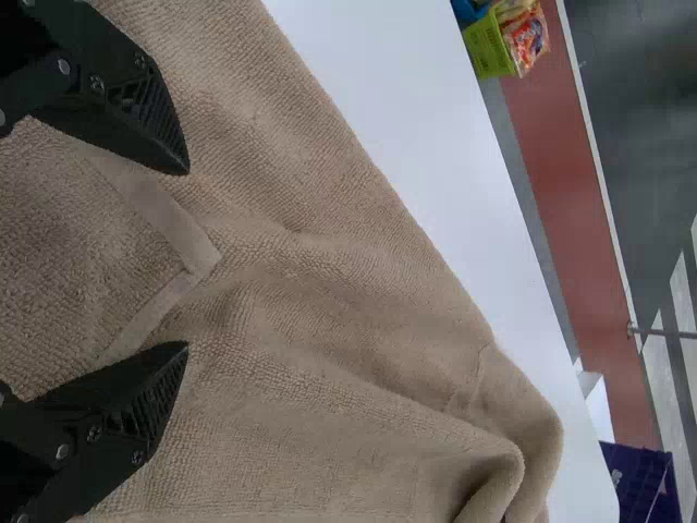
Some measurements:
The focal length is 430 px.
the spot at pixel (x=379, y=134) further than 10 centimeters from cam
Write 1 for yes and 0 for no.
1
the spot at pixel (x=15, y=271) further than 31 centimeters from cam
Write 1 for yes and 0 for no.
0
the spot at pixel (x=660, y=61) further than 200 centimeters from cam
Write 1 for yes and 0 for no.
1
the spot at pixel (x=549, y=366) further than 69 centimeters from cam
Write 1 for yes and 0 for no.
0
the spot at pixel (x=407, y=465) further than 10 centimeters from cam
Write 1 for yes and 0 for no.
1
the spot at pixel (x=230, y=46) further than 30 centimeters from cam
Write 1 for yes and 0 for no.
0
Could you estimate how far the spot at pixel (x=594, y=19) is from the camera? Use cm. Reply in plain English.
Roughly 267.9 centimeters.
